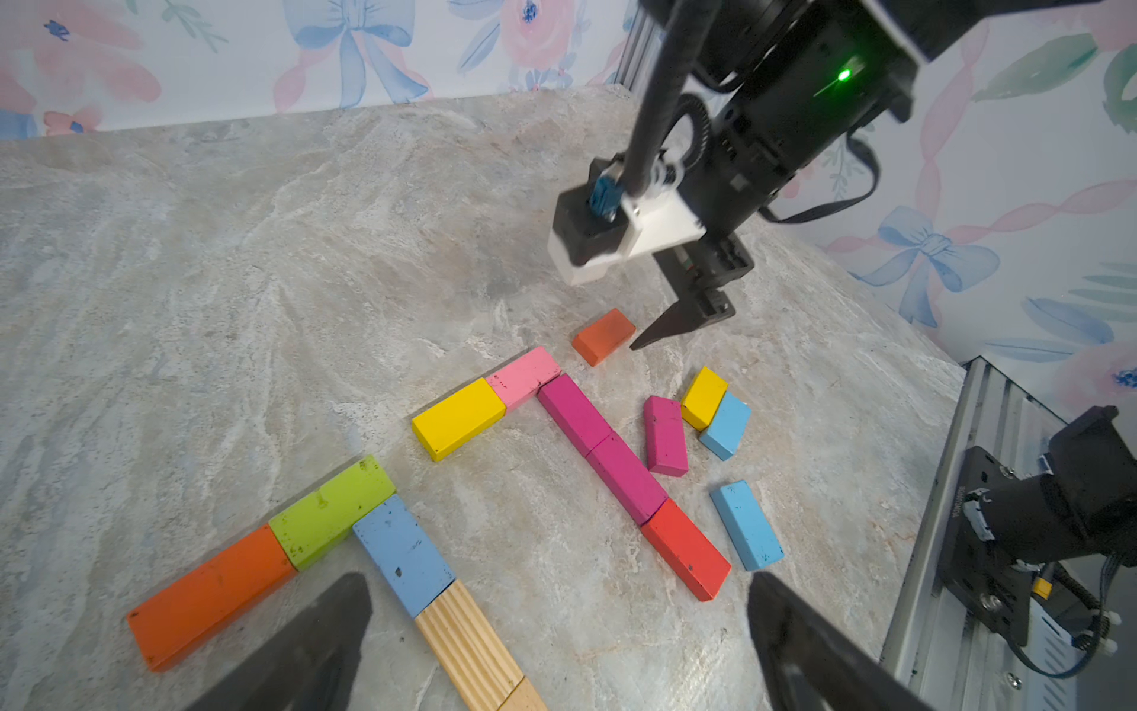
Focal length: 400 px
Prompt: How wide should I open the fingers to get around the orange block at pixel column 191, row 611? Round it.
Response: About 0.03 metres across.

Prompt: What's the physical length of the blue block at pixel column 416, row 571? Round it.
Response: Best guess, 0.06 metres.

